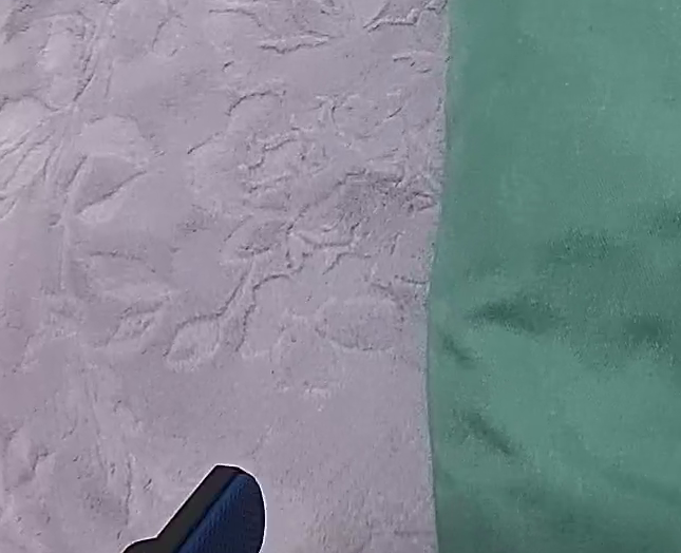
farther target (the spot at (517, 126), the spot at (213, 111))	spot at (213, 111)
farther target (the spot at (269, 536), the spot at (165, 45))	spot at (165, 45)
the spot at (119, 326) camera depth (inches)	8.3
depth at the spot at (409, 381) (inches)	7.4
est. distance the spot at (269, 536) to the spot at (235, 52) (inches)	6.2
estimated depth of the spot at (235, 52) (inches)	8.5
